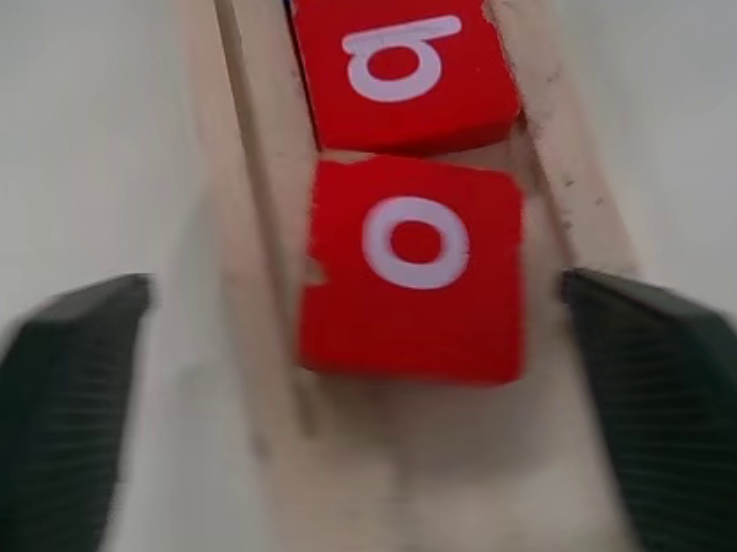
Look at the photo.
Question: Let me check the distance from the surface at (354, 213) to the surface at (61, 362). Report lengths in meters. Tell me briefly.
Answer: Around 0.044 m, point to point.

Question: Estimate how far from the lens the surface at (192, 73) is. Report lengths in meters. Tell me briefly.
Answer: About 0.114 m from the camera.

Question: Compute the norm of the vector from the surface at (384, 254) to the surface at (450, 66). Report lengths in meters. Answer in a sentence.
Answer: They're about 0.031 m apart.

Question: How far do you reckon the surface at (631, 272) is from the surface at (192, 73)? Report lengths in meters. Answer in a sentence.
Answer: The distance is about 0.077 m.

Question: Tell me how far into the scene the surface at (61, 362) sits, measured from the camera. Report lengths in meters. Tell me briefly.
Answer: Approximately 0.068 m.

Question: Under 0.05 m from the camera, the surface at (450, 66)? True or false?
Answer: False.

Question: Work out how far the surface at (384, 254) is from the camera's viewpoint. Report lengths in meters. Answer in a sentence.
Answer: The surface at (384, 254) sits about 0.096 m away.

Question: distance from camera to the surface at (354, 213)? Report lengths in meters. Tell me briefly.
Answer: 0.097 m, roughly.

